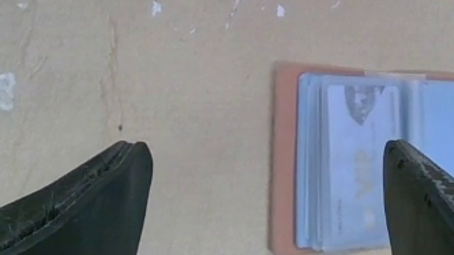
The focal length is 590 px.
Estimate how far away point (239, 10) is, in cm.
32.6
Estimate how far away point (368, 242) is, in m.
0.331
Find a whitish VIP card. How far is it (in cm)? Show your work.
Location: (364, 124)
Endpoints: (360, 248), (363, 79)
Apparent size = √((363 − 360)² + (248 − 79)²) = 169 px
True size ≈ 9.5 cm
Distance = focal length × true size ÷ apparent size = 590 × 9.5 ÷ 169 = 33.2 cm
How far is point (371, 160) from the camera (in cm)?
33.5
